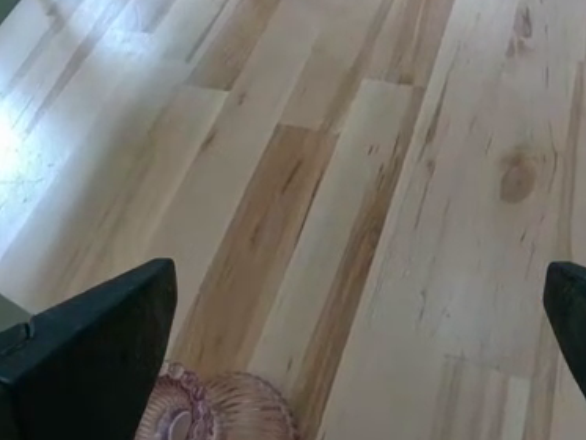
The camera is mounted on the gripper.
**How far is the surface at (571, 304) from where the picture was taken?
[A] 20.1 centimetres
[B] 6.5 centimetres
[C] 9.4 centimetres
[D] 13.8 centimetres**
C

**Find the distance between the surface at (329, 377) and the camera.
[A] 25.2 centimetres
[B] 41.8 centimetres**
A

**Which of the surface at (211, 362) and the surface at (409, 439) is at the greater distance from the camera?
[A] the surface at (409, 439)
[B] the surface at (211, 362)**
B

**the depth at the surface at (51, 382)?
[A] 1.0 centimetres
[B] 1.8 centimetres
[C] 3.5 centimetres
[D] 6.8 centimetres**
D

